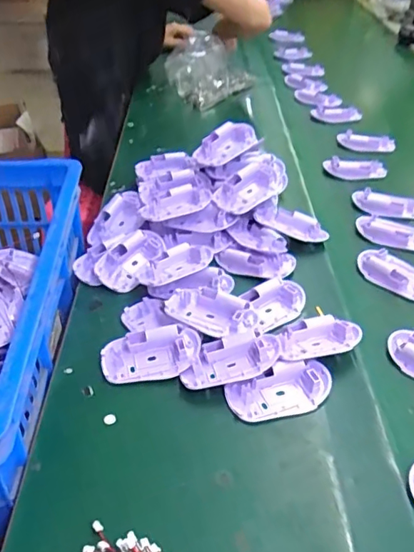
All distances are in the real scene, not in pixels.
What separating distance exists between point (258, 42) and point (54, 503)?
46.35 inches

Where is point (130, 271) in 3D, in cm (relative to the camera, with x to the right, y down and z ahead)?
(-9.1, -0.6, 60.2)

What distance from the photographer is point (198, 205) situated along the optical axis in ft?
2.138

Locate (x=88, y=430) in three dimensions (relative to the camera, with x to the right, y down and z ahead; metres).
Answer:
(-0.103, 0.134, 0.428)

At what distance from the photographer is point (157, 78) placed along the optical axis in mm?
1079

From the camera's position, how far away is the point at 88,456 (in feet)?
1.337

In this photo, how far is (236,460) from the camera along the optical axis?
1.346 ft

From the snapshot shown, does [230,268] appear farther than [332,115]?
No

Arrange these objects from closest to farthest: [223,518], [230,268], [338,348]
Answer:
[223,518]
[338,348]
[230,268]

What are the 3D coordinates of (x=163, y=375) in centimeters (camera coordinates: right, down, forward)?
(-4.2, 9.5, 47.5)

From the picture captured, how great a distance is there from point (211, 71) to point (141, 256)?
0.608 metres

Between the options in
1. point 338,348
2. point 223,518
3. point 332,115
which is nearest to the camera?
point 223,518

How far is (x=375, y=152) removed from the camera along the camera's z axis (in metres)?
0.876

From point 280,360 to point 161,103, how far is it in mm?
717

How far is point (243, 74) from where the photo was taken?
1.084 m

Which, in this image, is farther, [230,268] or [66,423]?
[230,268]

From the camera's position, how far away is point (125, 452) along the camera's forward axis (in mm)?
413

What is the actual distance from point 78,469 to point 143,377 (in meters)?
0.109

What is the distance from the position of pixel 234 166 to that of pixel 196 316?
9.98 inches

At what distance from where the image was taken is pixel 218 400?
45.8 cm

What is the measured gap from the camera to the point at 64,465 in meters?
0.399

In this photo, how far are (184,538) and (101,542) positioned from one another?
0.060 metres
